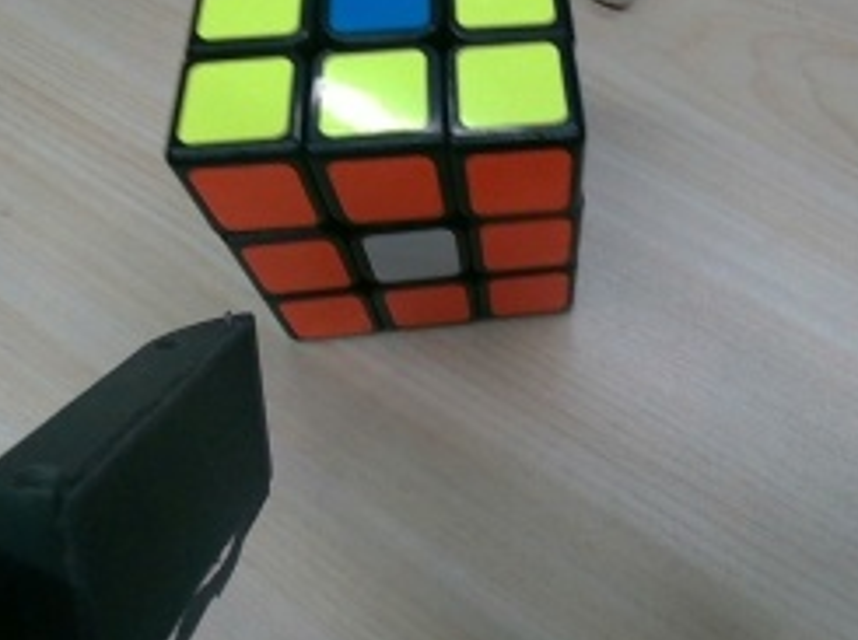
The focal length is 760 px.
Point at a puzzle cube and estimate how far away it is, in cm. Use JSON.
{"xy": [379, 120], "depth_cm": 10.2}
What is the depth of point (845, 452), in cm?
14.0
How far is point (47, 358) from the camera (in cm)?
14.7
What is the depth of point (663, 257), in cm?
15.9
